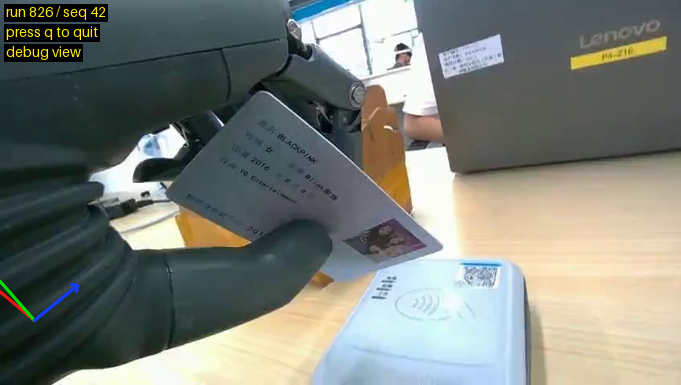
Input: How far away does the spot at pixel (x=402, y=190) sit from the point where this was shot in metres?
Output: 0.382 m.
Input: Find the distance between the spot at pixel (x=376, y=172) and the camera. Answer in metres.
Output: 0.334 m.
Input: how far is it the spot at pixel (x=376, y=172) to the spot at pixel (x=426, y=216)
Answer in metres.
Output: 0.082 m.
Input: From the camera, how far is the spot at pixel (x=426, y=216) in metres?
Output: 0.374 m.
